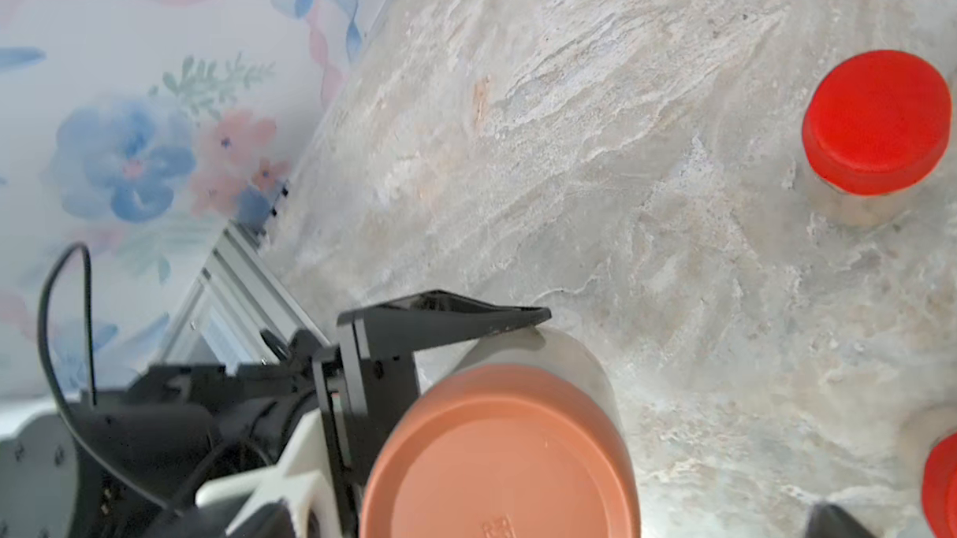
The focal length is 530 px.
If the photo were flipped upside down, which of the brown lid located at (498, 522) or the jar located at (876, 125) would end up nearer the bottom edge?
the jar
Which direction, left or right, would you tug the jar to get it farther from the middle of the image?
right
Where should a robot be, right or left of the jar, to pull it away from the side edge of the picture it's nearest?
left
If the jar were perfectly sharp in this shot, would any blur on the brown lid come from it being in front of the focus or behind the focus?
in front of the focus
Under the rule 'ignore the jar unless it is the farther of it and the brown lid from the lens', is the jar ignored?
no
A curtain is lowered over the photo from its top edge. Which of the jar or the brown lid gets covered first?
the jar
